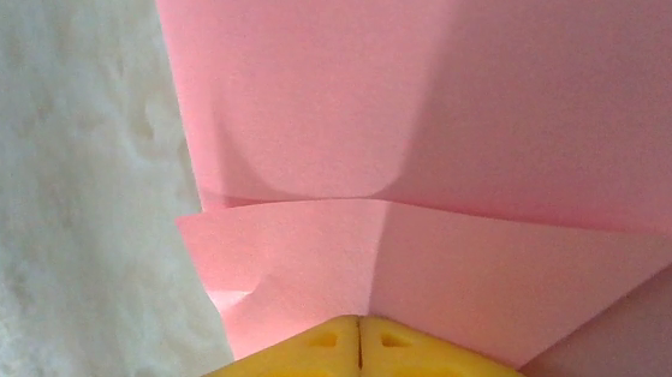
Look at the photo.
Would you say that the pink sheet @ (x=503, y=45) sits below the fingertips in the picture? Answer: No.
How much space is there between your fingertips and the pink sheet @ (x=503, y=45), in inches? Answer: About 2.5 inches.
